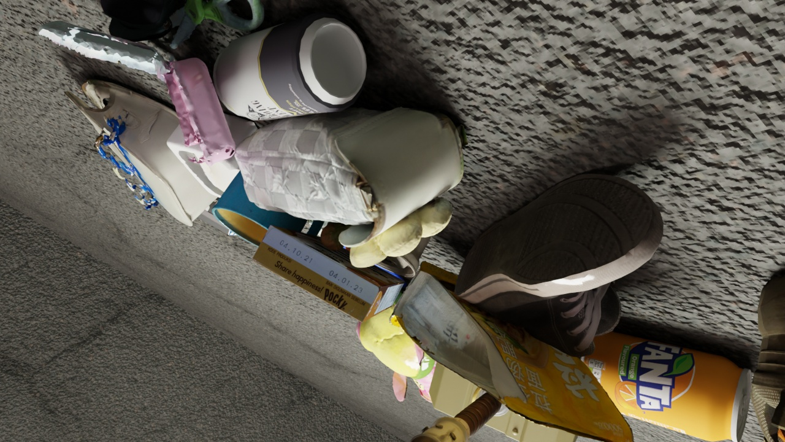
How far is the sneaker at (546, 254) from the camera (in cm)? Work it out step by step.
Edge pixels: (621, 178), (533, 337)
True span across the view ≈ 14.2 cm
Span in the image = √((621 − 533)² + (337 − 178)²) = 182 px
Focal length ≈ 560 px
Depth = focal length × true span / span in the image = 560 × 14.2 / 182 = 43.7 cm
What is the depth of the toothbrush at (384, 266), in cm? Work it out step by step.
Edge pixels: (355, 268), (406, 286)
True span across the view ≈ 6.7 cm
Span in the image = √((406 − 355)² + (286 − 268)²) = 54 px
Depth = focal length × true span / span in the image = 560 × 6.7 / 54 = 69.5 cm
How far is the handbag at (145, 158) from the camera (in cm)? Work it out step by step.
Edge pixels: (88, 80), (207, 208)
True span across the view ≈ 22.0 cm
Span in the image = √((207 − 88)² + (208 − 80)²) = 175 px
Depth = focal length × true span / span in the image = 560 × 22.0 / 175 = 70.4 cm
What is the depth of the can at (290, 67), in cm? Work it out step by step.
Edge pixels: (213, 78), (366, 58)
True span across the view ≈ 11.3 cm
Span in the image = √((366 − 213)² + (78 − 58)²) = 154 px
Depth = focal length × true span / span in the image = 560 × 11.3 / 154 = 41.1 cm
